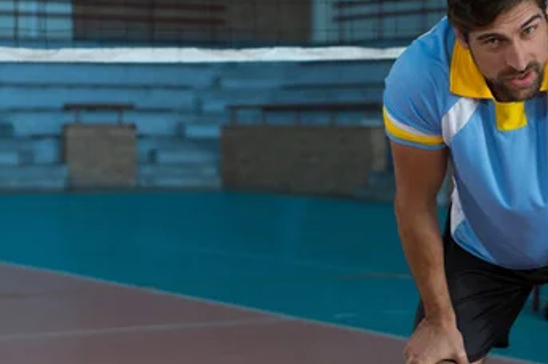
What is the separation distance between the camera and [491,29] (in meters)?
2.61

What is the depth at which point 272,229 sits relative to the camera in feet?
45.3

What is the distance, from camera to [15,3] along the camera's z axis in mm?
23476

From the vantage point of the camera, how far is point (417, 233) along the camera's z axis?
9.83 feet

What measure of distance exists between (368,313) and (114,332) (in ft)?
4.94

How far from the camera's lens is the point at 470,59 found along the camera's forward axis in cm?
285

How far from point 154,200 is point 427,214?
15772 mm

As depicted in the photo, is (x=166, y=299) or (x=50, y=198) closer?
(x=166, y=299)

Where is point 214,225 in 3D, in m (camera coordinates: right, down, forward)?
(-0.57, 0.43, 14.23)

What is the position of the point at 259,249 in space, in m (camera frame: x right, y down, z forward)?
(-0.12, 0.54, 11.74)

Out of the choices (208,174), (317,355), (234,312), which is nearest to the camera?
(317,355)

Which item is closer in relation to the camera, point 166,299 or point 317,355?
point 317,355

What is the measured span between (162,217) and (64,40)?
279 inches

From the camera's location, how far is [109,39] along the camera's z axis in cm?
2354

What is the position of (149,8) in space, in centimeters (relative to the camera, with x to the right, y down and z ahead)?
(-207, -288, 2451)

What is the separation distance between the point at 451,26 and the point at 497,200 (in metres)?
0.37

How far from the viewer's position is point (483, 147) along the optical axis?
115 inches

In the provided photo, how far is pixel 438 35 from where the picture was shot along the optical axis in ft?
9.59

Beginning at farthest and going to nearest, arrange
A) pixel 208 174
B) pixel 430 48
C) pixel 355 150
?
pixel 208 174, pixel 355 150, pixel 430 48

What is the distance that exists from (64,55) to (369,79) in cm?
1471

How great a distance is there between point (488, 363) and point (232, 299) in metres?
2.64

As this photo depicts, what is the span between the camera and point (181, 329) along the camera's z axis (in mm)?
7246
